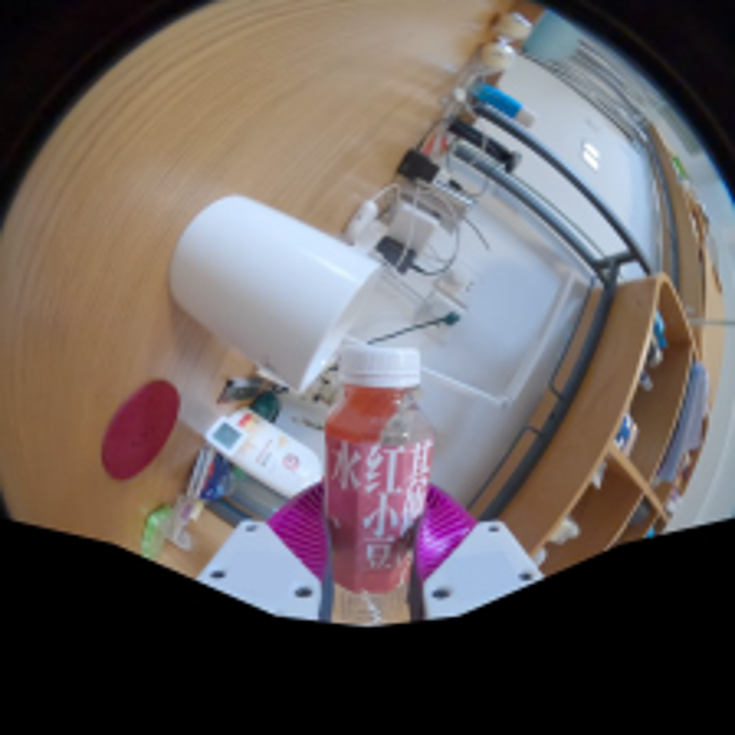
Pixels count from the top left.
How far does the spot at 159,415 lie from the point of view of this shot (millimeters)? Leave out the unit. 163
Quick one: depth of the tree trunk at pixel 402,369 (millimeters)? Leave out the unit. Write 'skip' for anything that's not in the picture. skip
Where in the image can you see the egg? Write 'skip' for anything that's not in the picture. skip
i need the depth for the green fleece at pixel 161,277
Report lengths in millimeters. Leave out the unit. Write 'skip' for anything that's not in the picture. skip
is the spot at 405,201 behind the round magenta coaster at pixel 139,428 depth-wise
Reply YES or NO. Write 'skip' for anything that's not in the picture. YES
